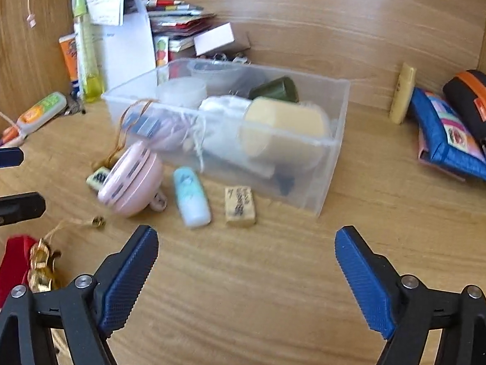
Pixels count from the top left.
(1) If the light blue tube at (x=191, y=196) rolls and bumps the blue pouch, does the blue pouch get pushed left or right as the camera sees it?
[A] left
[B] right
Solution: B
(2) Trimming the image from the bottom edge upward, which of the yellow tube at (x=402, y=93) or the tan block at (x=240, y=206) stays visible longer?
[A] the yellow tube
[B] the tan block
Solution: A
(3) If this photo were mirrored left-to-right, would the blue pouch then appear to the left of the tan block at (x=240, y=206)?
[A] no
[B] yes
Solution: B
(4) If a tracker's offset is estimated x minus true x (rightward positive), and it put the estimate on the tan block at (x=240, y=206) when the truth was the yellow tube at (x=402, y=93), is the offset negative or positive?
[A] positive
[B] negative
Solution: B
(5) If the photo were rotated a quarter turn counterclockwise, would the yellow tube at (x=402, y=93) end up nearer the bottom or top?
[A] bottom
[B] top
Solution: B
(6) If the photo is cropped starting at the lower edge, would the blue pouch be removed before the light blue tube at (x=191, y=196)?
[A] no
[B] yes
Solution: A
